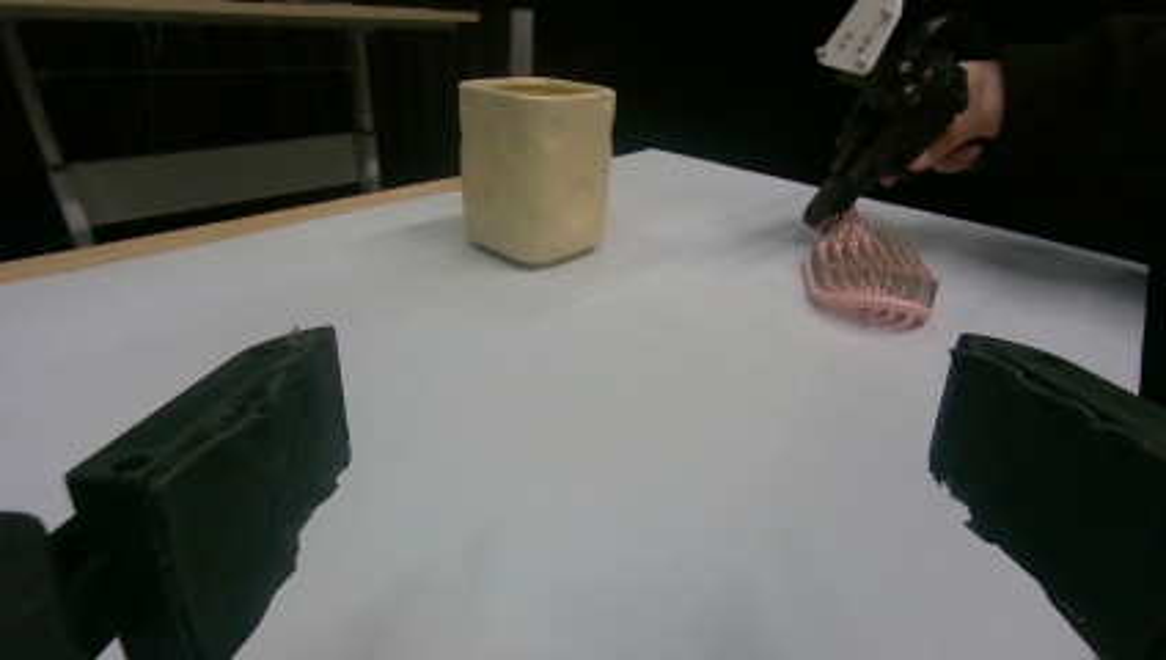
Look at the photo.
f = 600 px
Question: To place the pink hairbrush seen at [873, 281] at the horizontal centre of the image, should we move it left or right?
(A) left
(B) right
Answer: (A)

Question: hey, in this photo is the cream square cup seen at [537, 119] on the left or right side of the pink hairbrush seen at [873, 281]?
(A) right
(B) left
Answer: (B)

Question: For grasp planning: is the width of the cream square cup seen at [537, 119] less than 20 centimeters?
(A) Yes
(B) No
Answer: (A)

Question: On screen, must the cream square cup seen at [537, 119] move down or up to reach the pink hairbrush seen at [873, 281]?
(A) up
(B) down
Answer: (B)

